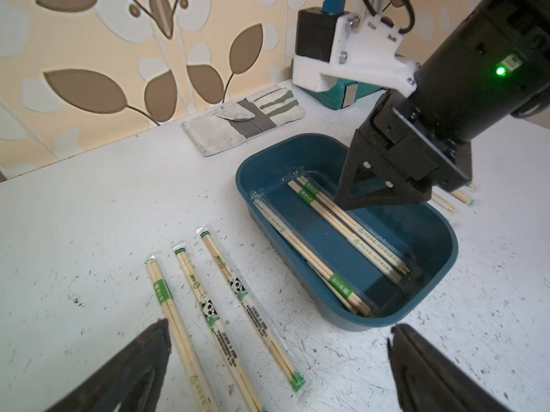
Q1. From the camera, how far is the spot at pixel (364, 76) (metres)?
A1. Roughly 0.162m

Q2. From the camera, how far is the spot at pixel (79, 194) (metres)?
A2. Roughly 0.382m

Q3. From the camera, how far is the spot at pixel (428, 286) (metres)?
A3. Roughly 0.201m

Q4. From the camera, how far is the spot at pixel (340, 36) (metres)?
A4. Roughly 0.158m

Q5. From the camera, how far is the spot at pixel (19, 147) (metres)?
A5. Roughly 0.423m

